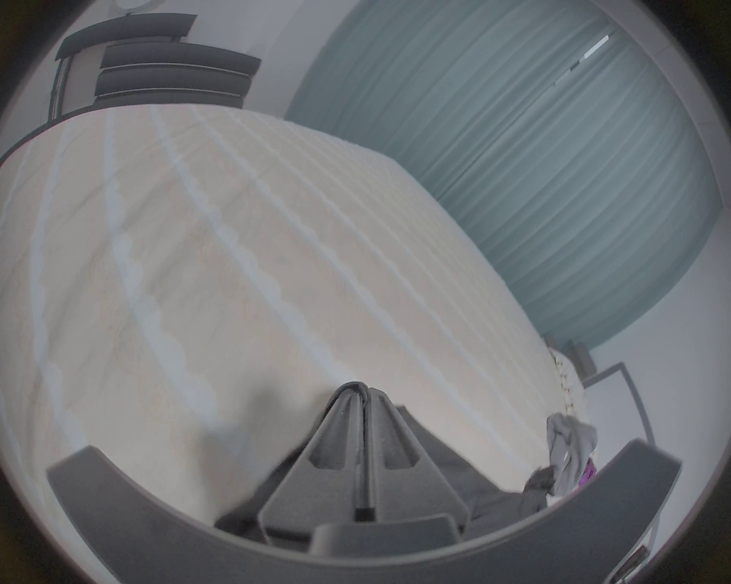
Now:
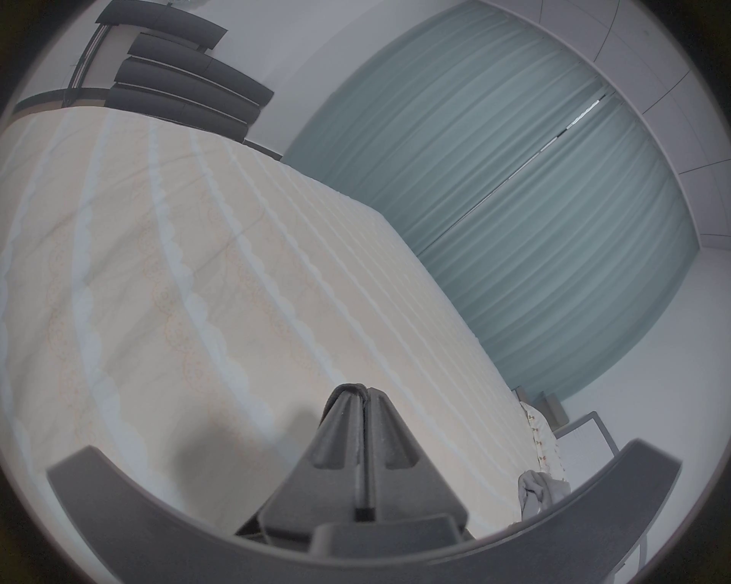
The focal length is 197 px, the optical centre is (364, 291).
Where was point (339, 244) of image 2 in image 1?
[353, 183]
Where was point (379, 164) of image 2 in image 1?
[386, 108]
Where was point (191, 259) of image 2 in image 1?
[217, 200]
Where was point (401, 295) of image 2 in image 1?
[422, 229]
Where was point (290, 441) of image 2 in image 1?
[321, 341]
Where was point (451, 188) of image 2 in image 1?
[467, 124]
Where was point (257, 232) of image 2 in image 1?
[273, 175]
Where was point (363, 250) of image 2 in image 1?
[379, 189]
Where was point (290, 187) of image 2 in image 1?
[297, 138]
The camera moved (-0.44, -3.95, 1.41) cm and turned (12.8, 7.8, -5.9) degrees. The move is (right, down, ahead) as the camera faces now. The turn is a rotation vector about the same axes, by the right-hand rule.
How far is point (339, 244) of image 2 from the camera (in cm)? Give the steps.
Same point in image 1: (353, 183)
Lens distortion: too large to triangulate
Depth by eye ≈ 36.9 cm
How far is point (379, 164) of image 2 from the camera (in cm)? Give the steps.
Same point in image 1: (386, 108)
Lens distortion: too large to triangulate
Depth by eye ≈ 134.2 cm
